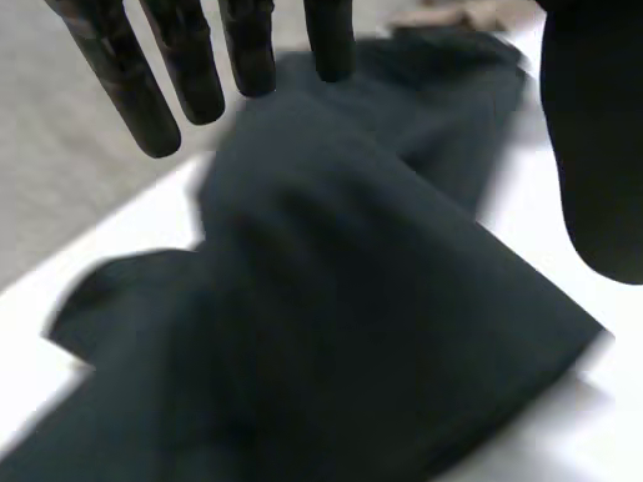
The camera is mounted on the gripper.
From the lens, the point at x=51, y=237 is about 27.7 inches away.
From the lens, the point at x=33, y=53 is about 23.7 inches away.
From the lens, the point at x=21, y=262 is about 27.4 inches away.
